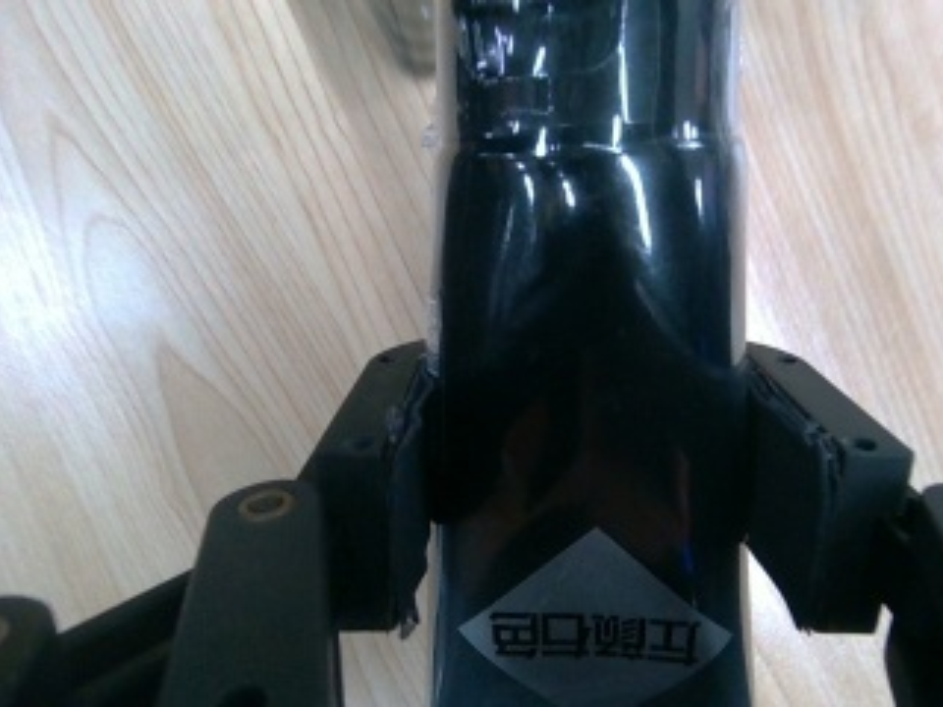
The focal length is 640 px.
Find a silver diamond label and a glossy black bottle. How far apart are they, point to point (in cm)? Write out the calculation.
Silver diamond label: pixel (590, 631), depth: about 8.4 cm
Glossy black bottle: pixel (590, 340), depth: about 8.0 cm
Gap in the image plane: about 3.8 cm
Depth gap = 8.4 - 8.0 = 0.4 cm
Straight-line distance = sqrt(gap in the image plane^2 + depth gap^2) = sqrt(3.8^2 + 0.4^2) = 3.8 cm
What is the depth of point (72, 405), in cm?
18.6
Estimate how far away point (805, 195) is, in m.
0.192
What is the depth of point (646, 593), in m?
0.083
